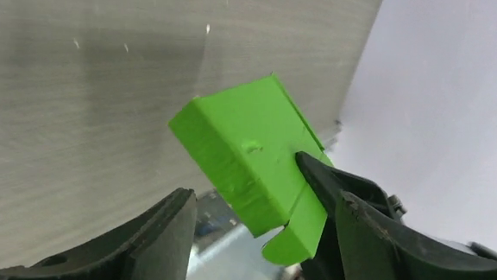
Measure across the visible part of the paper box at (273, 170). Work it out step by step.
Physical size ≈ 10.1 cm
Edge pixels: (216, 93), (320, 235)
Apparent size = sqrt((320 - 216)^2 + (235 - 93)^2) = 176 px
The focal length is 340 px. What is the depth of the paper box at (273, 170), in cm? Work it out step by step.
Distance from the camera = focal length * physical size / apparent size = 340 * 10.1 / 176 = 19.5 cm
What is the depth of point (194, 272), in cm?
47.1
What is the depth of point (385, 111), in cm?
77.3
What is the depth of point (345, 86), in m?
0.722
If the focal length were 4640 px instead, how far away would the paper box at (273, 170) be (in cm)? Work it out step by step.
Distance from the camera = focal length * physical size / apparent size = 4640 * 10.1 / 176 = 266.3 cm
